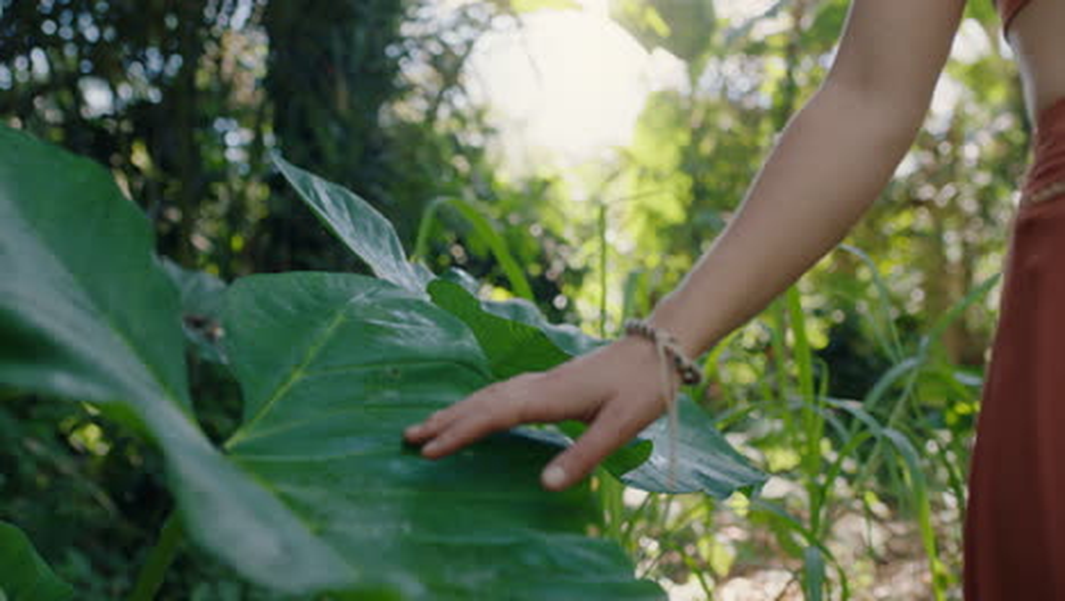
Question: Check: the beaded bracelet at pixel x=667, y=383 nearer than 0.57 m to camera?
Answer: no

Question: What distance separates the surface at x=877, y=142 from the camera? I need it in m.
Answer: 1.088 m

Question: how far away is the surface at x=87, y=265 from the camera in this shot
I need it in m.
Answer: 0.861 m

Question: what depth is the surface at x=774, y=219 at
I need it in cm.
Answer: 102.3 cm

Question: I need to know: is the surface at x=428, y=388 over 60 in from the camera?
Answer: no

